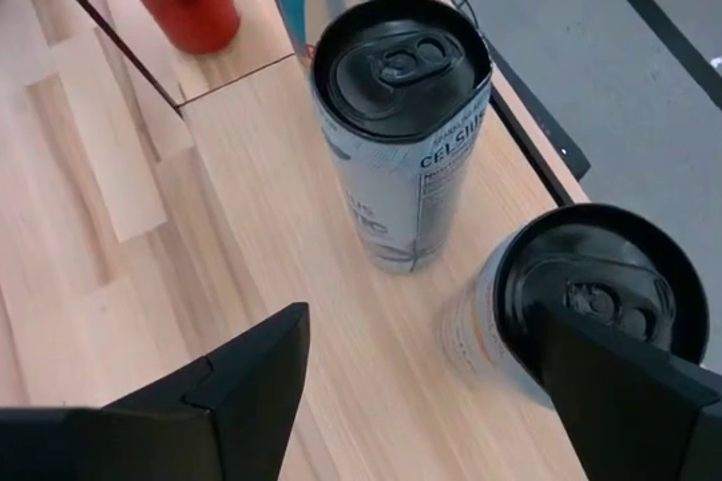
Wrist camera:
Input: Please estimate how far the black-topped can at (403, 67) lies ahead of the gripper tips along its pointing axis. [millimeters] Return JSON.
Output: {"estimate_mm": 49}
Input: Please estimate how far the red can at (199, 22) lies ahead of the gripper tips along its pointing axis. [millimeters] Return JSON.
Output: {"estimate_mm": 279}
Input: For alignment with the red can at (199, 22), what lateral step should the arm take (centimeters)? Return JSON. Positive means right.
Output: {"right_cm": -15.8}
